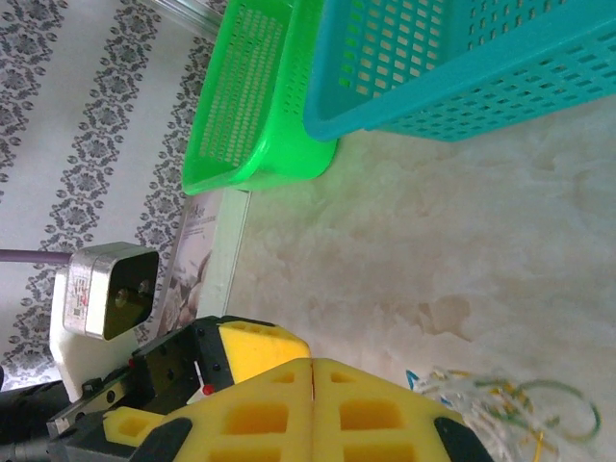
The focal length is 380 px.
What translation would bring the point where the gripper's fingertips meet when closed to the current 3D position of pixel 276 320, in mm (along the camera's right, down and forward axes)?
(-35, 57, 319)

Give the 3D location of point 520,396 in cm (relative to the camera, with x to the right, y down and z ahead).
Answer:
(11.2, 8.5, 19.8)

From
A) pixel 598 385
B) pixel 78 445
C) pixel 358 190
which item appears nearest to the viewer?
pixel 78 445

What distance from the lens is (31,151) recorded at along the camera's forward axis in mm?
590

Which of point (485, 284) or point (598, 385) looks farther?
point (485, 284)

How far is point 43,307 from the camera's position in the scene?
602mm

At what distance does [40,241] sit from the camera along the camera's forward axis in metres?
0.599

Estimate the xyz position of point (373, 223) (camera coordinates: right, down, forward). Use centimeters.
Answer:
(5.6, -1.0, 32.6)

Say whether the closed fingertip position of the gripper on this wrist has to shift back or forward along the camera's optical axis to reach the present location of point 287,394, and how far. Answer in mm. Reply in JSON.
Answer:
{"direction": "back", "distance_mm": 21}

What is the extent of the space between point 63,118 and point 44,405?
1.844 feet

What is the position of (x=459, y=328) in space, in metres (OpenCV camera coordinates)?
(0.095, 0.059, 0.236)

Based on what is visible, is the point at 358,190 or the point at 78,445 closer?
the point at 78,445

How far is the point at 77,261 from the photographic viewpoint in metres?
0.178

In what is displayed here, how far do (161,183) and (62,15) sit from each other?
0.304m

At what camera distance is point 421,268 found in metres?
0.272

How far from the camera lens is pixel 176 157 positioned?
716 millimetres

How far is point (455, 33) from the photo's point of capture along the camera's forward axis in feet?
0.954

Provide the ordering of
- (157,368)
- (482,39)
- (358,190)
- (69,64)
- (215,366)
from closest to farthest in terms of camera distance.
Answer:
(157,368)
(215,366)
(482,39)
(358,190)
(69,64)

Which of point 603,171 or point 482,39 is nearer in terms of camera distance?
point 603,171

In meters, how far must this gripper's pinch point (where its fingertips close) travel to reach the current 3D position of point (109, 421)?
0.100

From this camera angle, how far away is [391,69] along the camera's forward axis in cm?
27.1

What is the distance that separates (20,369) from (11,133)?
1.202 feet

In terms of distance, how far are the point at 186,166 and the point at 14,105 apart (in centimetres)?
31.1

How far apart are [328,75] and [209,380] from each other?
21.7 cm

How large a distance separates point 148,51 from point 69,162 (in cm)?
24.6

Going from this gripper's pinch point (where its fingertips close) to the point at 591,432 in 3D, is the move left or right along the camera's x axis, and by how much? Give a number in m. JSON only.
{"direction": "right", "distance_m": 0.128}

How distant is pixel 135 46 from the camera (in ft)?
2.197
